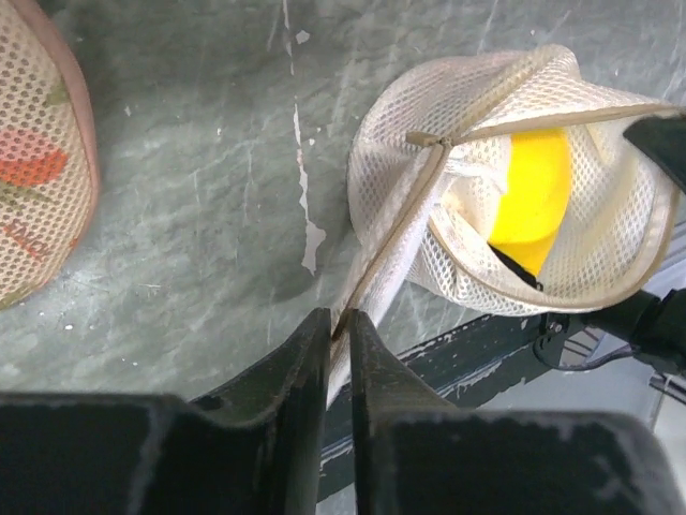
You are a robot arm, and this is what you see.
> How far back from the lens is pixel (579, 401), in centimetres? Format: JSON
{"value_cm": 63.7}
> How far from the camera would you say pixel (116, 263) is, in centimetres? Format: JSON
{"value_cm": 25.8}
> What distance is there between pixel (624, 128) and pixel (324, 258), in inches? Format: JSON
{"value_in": 8.2}
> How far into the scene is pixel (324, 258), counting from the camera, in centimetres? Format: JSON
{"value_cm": 32.9}
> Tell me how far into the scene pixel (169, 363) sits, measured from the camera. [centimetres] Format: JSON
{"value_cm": 29.5}
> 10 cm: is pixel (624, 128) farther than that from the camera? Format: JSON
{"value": true}
